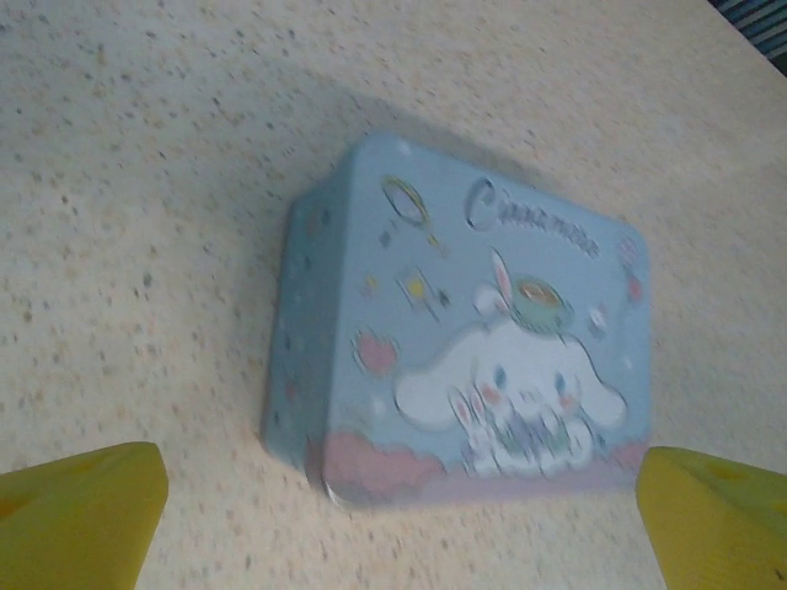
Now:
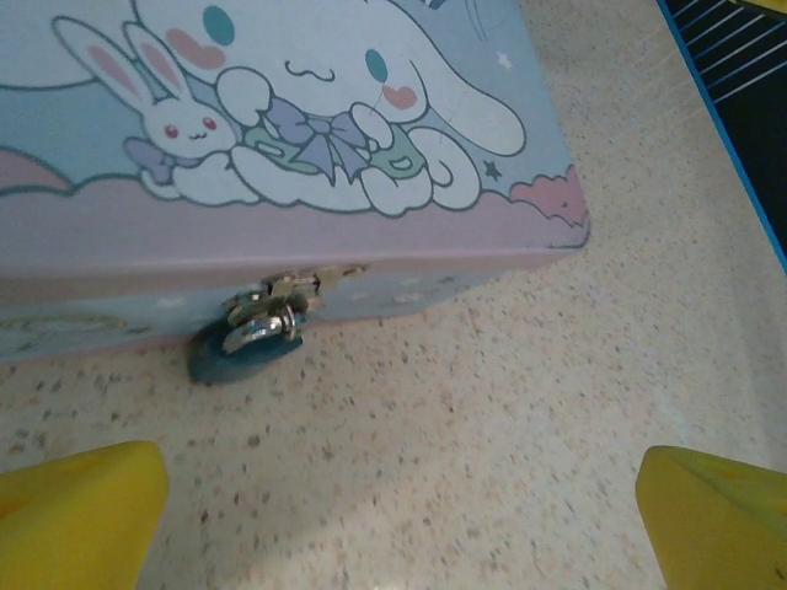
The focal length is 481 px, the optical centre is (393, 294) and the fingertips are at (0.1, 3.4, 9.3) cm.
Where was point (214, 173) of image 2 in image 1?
[487, 459]
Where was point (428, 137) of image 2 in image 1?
[573, 423]
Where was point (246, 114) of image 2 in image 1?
[502, 425]
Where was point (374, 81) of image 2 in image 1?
[556, 393]
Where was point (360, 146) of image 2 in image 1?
[542, 435]
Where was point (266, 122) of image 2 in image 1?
[508, 429]
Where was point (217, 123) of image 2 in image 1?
[491, 432]
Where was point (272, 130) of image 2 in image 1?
[509, 433]
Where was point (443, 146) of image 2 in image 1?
[579, 428]
